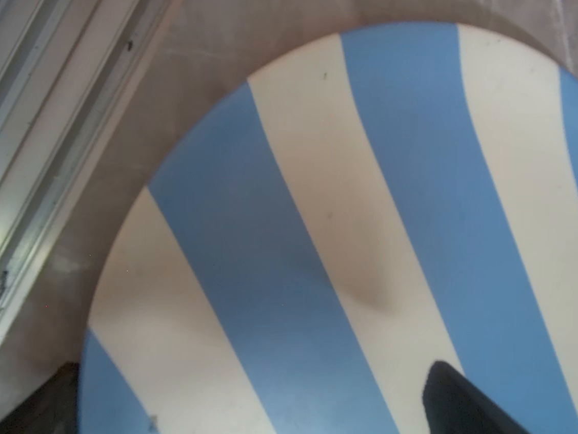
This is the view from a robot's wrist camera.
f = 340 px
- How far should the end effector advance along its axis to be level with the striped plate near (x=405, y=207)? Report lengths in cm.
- 3.0 cm
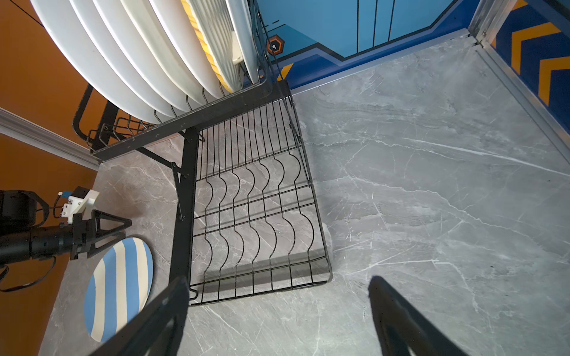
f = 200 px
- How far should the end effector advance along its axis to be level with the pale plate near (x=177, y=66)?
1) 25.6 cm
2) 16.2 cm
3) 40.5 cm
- 2) 16.2 cm
